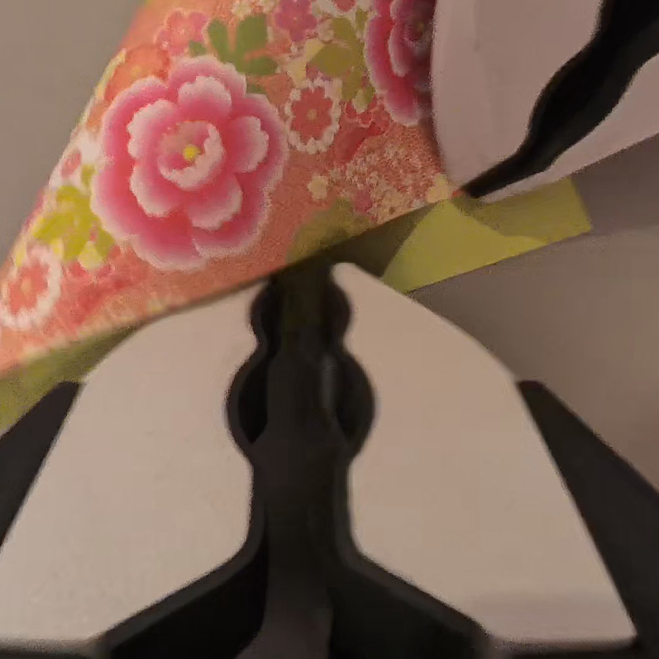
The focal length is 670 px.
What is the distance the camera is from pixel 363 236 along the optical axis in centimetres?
14.8

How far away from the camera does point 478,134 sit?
0.124 m

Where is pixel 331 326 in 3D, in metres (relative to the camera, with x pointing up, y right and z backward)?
(0.001, 0.000, -0.118)

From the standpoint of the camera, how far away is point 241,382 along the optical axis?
0.096 metres

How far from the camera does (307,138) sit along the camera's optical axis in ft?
0.389

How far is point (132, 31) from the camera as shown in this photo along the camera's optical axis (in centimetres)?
11.6

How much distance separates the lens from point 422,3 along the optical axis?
12.8cm

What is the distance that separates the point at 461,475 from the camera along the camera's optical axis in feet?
0.264

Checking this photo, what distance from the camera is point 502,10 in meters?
0.102

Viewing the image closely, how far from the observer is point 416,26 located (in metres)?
0.128

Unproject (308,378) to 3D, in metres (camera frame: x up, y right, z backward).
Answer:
(-0.010, -0.005, -0.146)
